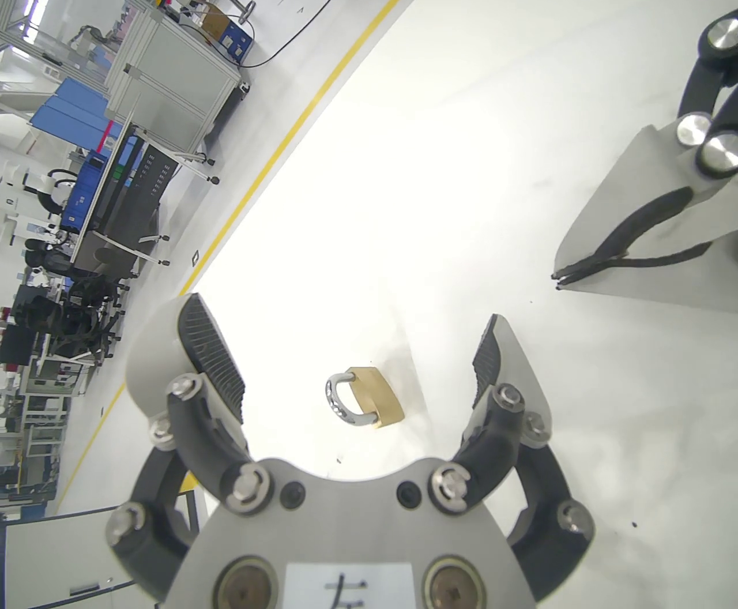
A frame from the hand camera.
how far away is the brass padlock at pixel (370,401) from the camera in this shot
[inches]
7.5
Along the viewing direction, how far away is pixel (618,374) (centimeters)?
13.4
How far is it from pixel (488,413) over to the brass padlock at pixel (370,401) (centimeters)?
11.9
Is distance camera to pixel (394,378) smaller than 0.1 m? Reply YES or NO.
NO.
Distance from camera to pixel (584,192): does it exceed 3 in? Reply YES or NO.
YES.
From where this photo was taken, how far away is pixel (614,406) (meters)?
0.133
